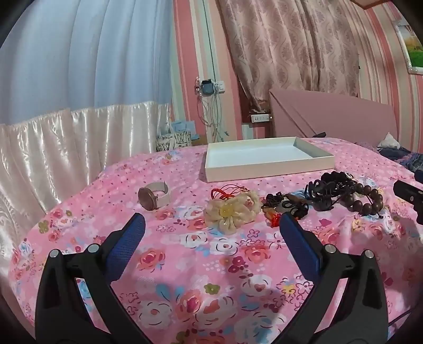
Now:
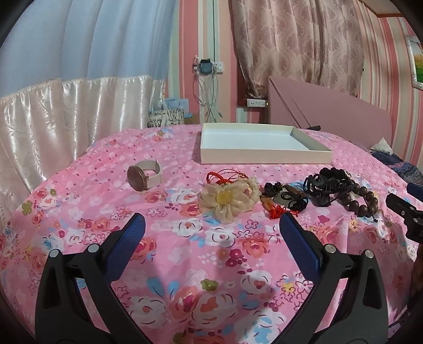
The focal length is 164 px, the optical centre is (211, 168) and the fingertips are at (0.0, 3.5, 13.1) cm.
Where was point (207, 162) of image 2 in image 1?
[213, 180]
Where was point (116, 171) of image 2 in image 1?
[128, 193]
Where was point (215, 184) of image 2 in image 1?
[219, 200]
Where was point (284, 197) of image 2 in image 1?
[285, 206]
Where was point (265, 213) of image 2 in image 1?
[266, 222]
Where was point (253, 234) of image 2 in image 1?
[254, 242]
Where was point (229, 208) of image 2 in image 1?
[232, 220]
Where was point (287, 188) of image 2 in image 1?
[288, 197]
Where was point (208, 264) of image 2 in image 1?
[212, 271]
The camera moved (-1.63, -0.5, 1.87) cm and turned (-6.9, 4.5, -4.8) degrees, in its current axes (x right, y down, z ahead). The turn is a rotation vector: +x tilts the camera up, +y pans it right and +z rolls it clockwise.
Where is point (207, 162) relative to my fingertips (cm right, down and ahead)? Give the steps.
Match in image 1: (213, 180)
Lens distortion: small
Without the rotation = (213, 180) rotated by (6.9, -4.5, 4.8) degrees = (200, 160)
Shift in x = 200 - 207 = -7 px, too small to triangulate
Depth by eye ~ 33.3 cm
Right of the camera = (x - centre x) * depth / focal length = (207 - 211) * 33.3 / 164 = -0.8 cm
Down from the camera = (y - centre y) * depth / focal length = (162 - 168) * 33.3 / 164 = -1.2 cm
From the fingertips = (right, down, depth) - fingertips = (-0.8, -1.2, 33.3) - (0.0, 3.5, 13.1) = (-0.8, -4.7, 20.2) cm
Between the fingers? no
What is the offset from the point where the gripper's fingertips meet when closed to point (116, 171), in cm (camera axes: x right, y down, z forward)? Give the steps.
Match in image 1: (128, 193)
Lens distortion: too large to triangulate
Depth by eye ~ 29.2 cm
Right of the camera ~ -19.2 cm
Down from the camera ~ 0.6 cm
From the fingertips = (right, down, depth) - fingertips = (-19.2, 0.6, 29.2) - (0.0, 3.5, 13.1) = (-19.2, -2.9, 16.1) cm
Between the fingers? no
